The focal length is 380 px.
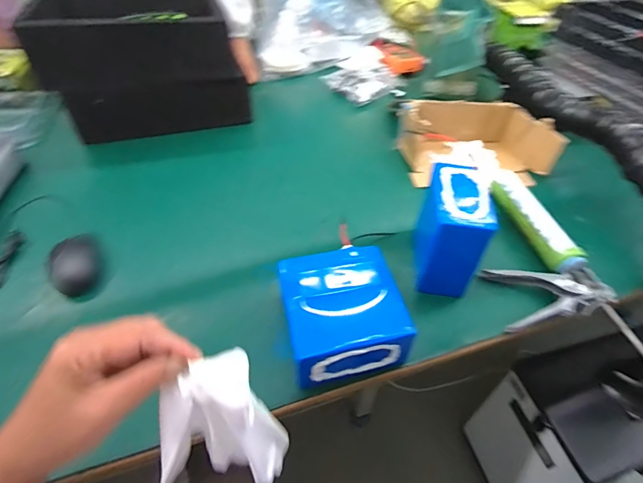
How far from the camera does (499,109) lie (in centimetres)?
82.9

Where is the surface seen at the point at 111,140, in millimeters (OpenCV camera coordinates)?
(-458, -226, 851)

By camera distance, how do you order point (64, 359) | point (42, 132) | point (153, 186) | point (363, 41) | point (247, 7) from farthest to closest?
point (363, 41) > point (247, 7) > point (42, 132) > point (153, 186) > point (64, 359)

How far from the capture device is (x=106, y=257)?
60.5 centimetres

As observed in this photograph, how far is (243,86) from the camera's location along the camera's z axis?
34.55 inches

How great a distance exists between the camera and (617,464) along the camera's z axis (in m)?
0.691

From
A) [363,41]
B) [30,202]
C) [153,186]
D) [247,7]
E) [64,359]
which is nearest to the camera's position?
[64,359]

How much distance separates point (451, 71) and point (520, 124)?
0.785 ft

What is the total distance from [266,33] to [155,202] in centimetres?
72.1

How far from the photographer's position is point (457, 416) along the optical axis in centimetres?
114.5

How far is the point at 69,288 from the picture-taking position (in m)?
0.565

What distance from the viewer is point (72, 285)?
1.861 ft

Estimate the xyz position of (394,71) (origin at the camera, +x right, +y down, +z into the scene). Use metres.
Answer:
(0.233, -0.539, 1.143)

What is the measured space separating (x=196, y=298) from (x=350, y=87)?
2.434 ft

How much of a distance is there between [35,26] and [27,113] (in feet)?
0.903

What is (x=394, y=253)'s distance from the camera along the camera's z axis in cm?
66.9

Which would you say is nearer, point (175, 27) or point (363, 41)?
point (175, 27)

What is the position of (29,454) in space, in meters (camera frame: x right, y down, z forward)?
(-0.180, 0.131, 0.253)

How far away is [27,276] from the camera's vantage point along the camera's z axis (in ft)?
1.875

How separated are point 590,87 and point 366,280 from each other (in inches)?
37.07

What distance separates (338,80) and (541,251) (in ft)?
2.349

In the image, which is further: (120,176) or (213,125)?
(213,125)

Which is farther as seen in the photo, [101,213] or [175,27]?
[175,27]
